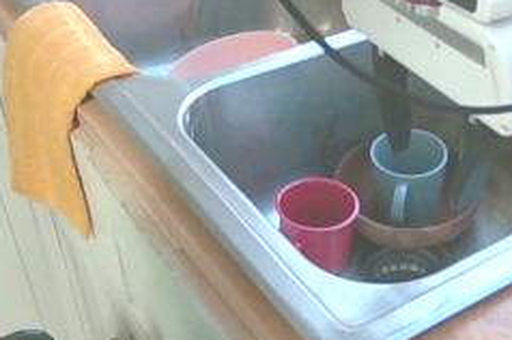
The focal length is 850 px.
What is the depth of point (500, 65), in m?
0.508
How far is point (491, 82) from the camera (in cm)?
53.0
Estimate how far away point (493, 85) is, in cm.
52.9
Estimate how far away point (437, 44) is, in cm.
56.6
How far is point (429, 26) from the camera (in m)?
0.571
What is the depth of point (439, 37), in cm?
56.2
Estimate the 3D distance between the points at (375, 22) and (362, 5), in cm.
1.9
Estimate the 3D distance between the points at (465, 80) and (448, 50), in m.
0.024
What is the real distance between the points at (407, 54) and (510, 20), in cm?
11.2
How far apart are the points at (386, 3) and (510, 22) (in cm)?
12.6
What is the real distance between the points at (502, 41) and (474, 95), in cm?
5.9
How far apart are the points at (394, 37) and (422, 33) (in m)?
0.037
